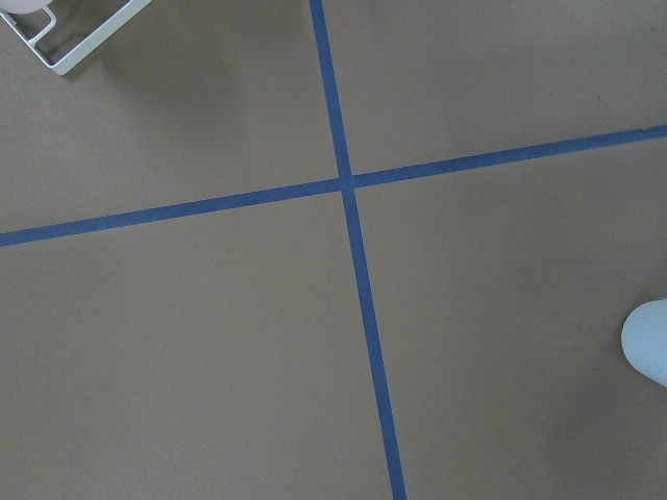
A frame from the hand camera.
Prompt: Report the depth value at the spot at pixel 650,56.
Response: 0.376 m.

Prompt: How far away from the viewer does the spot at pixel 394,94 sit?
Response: 0.375 m.

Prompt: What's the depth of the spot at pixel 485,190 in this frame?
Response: 0.372 m.

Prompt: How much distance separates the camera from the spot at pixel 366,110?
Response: 0.374 m.

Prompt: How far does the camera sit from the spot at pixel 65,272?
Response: 0.369 m.

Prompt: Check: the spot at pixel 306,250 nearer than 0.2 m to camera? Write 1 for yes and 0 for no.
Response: 0

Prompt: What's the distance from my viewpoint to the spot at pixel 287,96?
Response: 0.375 m.

